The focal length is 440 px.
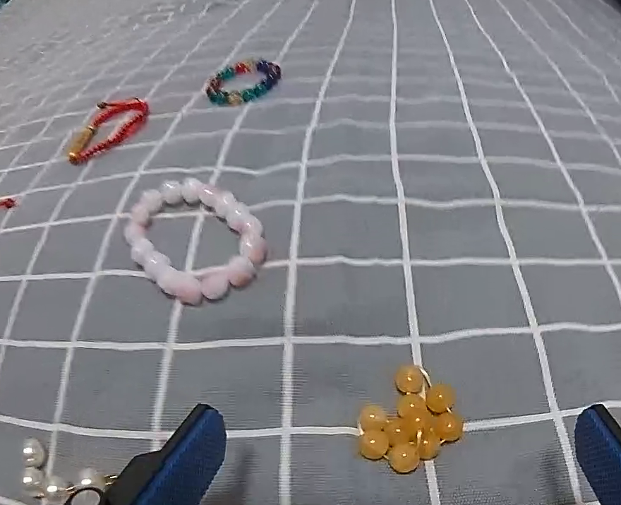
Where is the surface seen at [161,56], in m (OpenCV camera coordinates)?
(-0.164, -0.203, 0.404)

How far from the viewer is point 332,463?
0.13m

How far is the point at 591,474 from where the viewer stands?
83mm

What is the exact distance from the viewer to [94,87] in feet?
1.22

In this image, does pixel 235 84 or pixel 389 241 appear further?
pixel 235 84

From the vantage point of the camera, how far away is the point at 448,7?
18.73 inches

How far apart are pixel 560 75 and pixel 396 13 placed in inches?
8.69

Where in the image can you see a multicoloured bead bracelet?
(243, 82)

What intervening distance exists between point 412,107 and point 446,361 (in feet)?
0.61

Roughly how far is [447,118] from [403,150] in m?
0.05

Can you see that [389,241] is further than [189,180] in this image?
No

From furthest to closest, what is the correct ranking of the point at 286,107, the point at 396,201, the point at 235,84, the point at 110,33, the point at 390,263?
the point at 110,33
the point at 235,84
the point at 286,107
the point at 396,201
the point at 390,263

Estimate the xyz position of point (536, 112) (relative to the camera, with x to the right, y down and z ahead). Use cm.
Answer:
(15.4, -10.3, 26.6)

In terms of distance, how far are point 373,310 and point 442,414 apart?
0.05 meters

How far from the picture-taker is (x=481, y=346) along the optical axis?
15.4 cm

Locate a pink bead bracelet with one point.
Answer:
(196,239)

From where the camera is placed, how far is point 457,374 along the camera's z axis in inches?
5.84

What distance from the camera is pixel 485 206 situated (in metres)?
0.20

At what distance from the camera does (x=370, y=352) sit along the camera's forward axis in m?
0.16
